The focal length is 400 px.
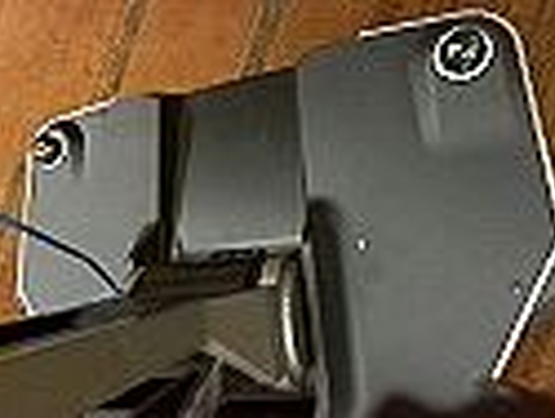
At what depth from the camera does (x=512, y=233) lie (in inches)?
14.61

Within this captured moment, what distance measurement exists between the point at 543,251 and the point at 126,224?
0.459 meters

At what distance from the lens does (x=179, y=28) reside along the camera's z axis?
84.0 cm

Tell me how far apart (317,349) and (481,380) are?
15.1cm

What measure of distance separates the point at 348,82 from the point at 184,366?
1.122 feet

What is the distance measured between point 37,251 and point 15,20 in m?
0.784

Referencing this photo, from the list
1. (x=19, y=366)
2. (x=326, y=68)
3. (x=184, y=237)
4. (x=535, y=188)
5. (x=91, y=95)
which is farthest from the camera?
(x=91, y=95)

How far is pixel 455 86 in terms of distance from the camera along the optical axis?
407mm

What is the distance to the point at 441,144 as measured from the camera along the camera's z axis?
40.3 cm

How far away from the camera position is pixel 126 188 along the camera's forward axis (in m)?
0.522

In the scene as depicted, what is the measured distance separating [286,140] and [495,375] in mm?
331

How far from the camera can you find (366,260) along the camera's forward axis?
1.325 feet

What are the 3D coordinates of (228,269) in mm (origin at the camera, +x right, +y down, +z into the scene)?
(-44, 54, 362)

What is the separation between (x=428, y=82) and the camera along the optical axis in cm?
41.6

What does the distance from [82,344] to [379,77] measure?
0.386 m

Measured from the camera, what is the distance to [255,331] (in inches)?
12.23

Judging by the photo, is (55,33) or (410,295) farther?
(55,33)

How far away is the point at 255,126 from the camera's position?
520mm

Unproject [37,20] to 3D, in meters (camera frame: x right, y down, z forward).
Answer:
(-0.588, -0.465, 0.992)

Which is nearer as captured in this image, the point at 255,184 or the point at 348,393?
the point at 348,393

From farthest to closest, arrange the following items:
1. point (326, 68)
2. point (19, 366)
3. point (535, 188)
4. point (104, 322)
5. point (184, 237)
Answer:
point (184, 237)
point (326, 68)
point (535, 188)
point (104, 322)
point (19, 366)

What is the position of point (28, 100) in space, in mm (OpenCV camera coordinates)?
(-602, -264, 979)

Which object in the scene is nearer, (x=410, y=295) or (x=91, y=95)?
(x=410, y=295)
